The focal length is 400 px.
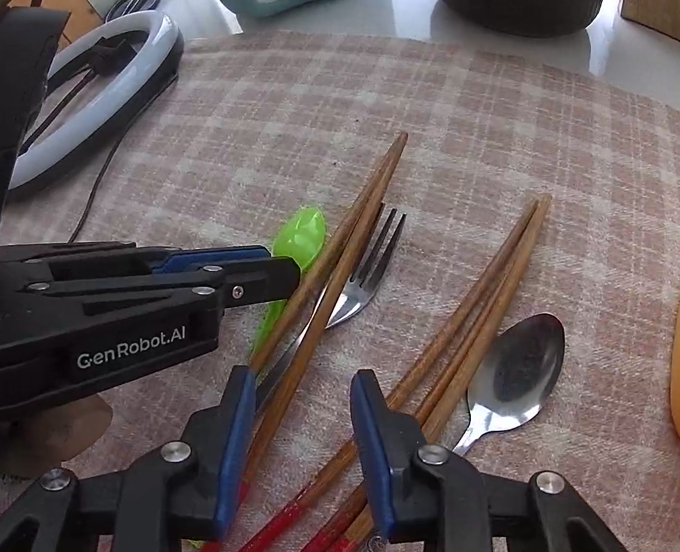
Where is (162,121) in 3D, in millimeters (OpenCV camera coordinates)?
(-132, -118, 264)

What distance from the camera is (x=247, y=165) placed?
0.226m

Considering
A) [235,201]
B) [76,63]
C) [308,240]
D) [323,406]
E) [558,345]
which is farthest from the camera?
[76,63]

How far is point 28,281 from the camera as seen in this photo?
0.086 metres

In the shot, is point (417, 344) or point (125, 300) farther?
point (417, 344)

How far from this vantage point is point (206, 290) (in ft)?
0.361

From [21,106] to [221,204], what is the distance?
15.5 cm

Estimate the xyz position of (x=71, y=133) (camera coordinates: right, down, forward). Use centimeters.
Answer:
(-20.3, -11.1, 24.1)

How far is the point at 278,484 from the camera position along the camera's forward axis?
5.97 inches

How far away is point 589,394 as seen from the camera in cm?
14.2

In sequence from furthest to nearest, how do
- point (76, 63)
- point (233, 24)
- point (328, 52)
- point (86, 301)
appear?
1. point (76, 63)
2. point (233, 24)
3. point (328, 52)
4. point (86, 301)

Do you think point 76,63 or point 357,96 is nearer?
point 357,96

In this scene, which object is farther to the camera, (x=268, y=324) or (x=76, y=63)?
(x=76, y=63)

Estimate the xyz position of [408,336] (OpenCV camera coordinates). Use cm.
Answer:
(3.0, 2.6, 16.8)

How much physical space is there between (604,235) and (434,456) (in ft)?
0.508

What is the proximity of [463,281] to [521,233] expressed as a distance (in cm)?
3.8

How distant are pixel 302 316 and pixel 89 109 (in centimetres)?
23.6

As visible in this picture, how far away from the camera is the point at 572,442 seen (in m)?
0.135

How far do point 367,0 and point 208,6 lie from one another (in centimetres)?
18.5

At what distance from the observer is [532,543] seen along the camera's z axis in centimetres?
6.0

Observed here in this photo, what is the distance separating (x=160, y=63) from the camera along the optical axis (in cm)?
27.2

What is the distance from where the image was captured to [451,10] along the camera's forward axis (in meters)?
0.264

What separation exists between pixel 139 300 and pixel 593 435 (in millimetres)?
176
